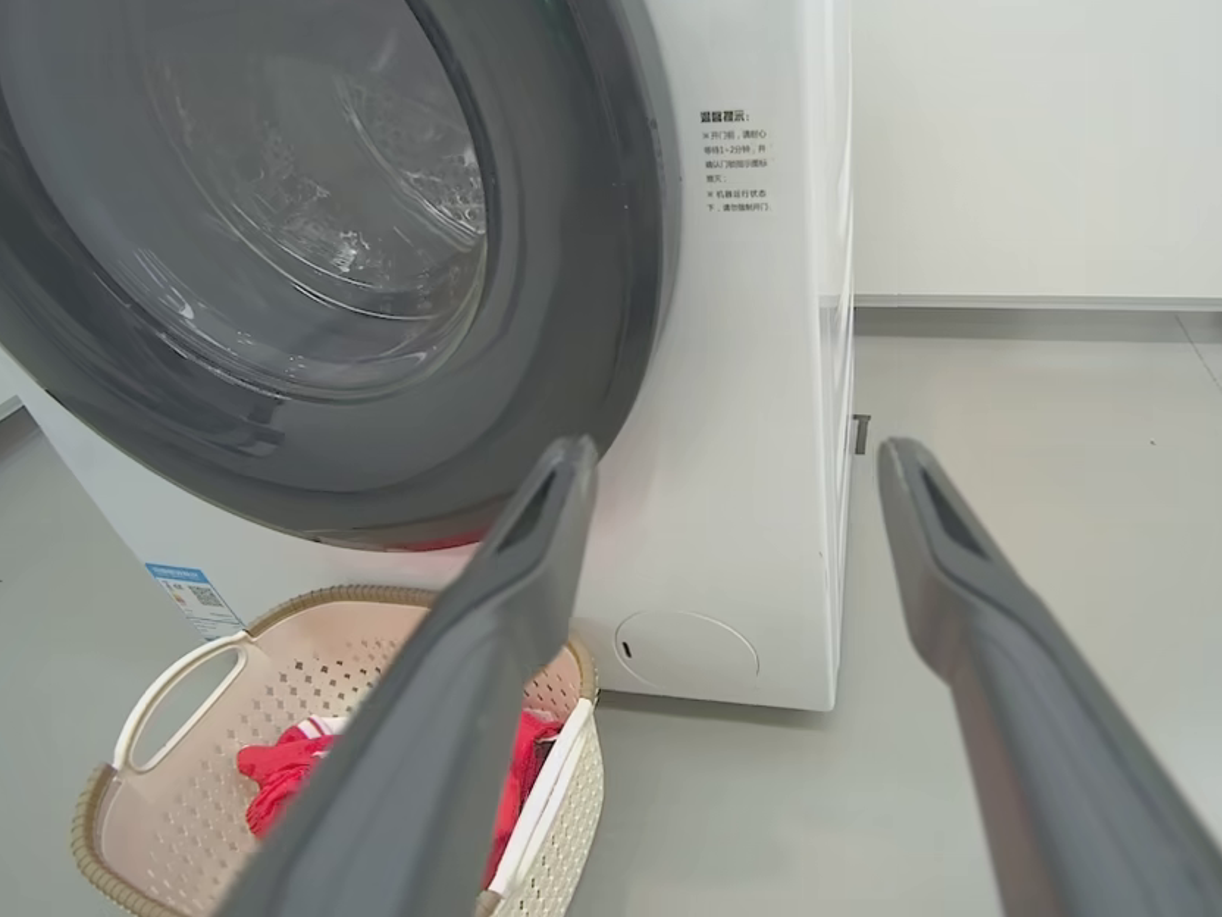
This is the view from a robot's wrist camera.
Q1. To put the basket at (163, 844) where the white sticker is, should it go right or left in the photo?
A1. right

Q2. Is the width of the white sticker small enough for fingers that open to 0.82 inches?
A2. no

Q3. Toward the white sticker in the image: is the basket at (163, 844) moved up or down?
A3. up

